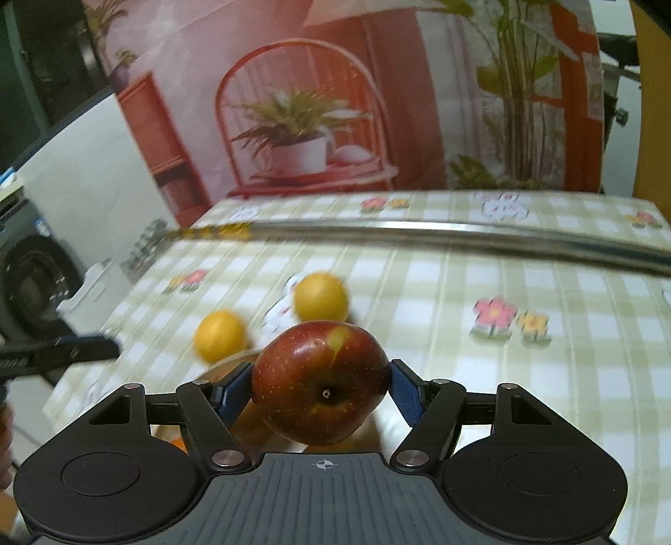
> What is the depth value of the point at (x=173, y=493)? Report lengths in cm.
roughly 4.2 centimeters
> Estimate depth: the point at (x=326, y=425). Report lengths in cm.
roughly 11.2 centimeters
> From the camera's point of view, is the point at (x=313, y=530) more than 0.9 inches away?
yep
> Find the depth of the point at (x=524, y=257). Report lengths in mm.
roughly 303 millimeters
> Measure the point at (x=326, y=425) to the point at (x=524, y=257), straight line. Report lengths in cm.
roughly 31.0 centimeters
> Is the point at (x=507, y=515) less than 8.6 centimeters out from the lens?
yep
